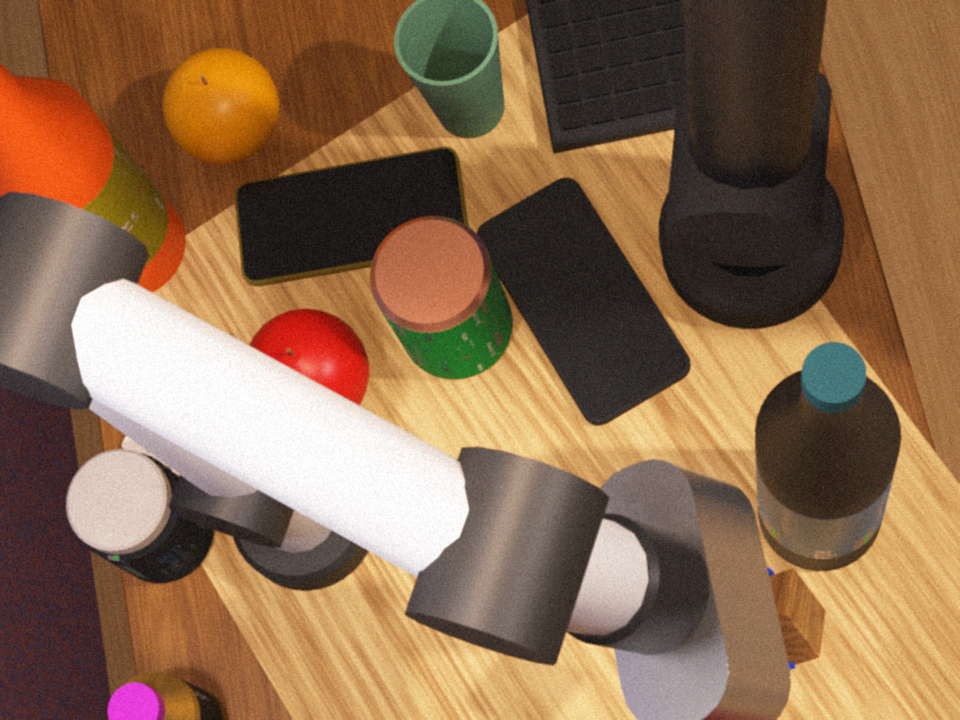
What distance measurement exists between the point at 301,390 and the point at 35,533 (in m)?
1.04

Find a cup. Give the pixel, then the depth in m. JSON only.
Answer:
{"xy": [453, 54], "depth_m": 1.271}

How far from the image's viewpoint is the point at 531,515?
774 mm

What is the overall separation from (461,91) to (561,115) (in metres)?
0.09

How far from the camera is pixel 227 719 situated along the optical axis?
1.20 m

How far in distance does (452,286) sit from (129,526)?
0.24 meters

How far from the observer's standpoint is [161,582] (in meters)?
1.22

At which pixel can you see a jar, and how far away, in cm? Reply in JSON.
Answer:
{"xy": [135, 517], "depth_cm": 114.0}

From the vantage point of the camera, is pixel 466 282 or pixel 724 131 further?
pixel 466 282

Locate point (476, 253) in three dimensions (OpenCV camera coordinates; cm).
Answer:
(-0.2, -6.4, 114.8)

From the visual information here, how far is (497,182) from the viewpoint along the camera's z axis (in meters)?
1.28

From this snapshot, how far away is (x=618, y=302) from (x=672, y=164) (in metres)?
0.15

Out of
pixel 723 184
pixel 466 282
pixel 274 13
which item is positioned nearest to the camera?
pixel 723 184

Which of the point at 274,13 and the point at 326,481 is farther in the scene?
the point at 274,13

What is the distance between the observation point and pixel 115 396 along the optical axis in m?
0.80

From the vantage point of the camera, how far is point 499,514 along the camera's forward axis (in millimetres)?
775

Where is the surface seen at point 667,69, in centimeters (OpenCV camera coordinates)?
(12.4, -19.2, 127.0)

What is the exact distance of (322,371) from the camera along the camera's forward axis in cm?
118.4

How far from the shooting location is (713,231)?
1.09m
